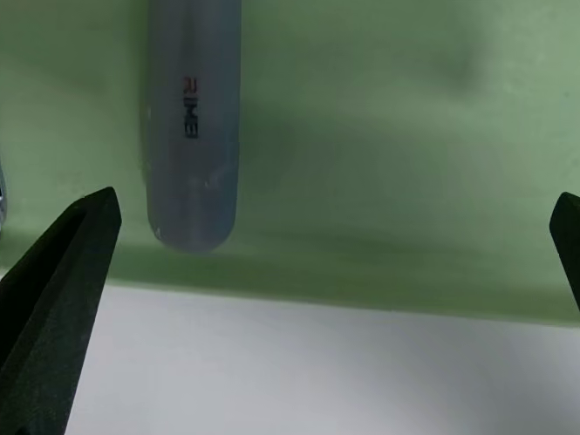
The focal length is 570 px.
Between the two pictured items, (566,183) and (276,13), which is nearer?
(276,13)

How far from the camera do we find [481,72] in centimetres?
14.6

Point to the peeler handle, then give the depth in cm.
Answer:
[190,92], 12.7 cm

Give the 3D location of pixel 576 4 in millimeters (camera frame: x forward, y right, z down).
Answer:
(137, 69, -51)

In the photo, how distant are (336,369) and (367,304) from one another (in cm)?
4.6

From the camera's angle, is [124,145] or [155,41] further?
[124,145]

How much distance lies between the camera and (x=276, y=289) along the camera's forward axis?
0.582 feet

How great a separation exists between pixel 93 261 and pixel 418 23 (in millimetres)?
94

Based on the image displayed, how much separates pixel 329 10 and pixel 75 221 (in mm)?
77

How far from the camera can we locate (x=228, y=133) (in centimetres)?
13.7

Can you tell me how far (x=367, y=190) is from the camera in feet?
0.54

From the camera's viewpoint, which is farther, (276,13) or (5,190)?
(5,190)

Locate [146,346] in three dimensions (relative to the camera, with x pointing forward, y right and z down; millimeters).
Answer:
(205, -53, 47)

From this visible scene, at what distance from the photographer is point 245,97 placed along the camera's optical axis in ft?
0.49

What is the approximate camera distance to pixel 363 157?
0.521 feet

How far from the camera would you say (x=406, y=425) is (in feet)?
0.77

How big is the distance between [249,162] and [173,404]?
0.12m

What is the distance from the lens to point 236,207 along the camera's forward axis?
0.17 metres
